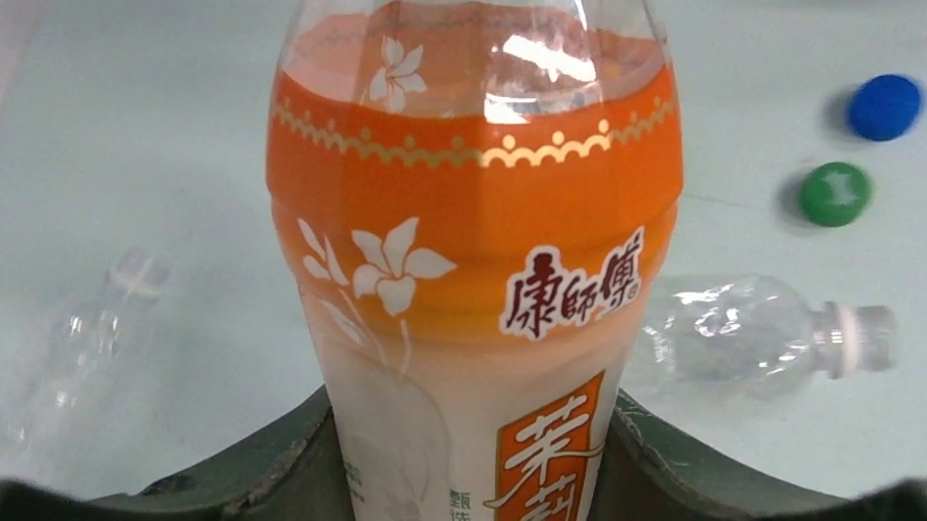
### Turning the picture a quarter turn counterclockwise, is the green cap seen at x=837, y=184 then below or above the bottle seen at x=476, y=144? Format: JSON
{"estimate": "above"}

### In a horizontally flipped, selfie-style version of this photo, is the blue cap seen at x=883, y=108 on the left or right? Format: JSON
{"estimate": "left"}

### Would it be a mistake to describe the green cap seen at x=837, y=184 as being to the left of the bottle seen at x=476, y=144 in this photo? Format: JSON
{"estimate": "yes"}

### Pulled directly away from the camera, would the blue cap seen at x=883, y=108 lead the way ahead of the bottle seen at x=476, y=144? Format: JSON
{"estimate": "yes"}

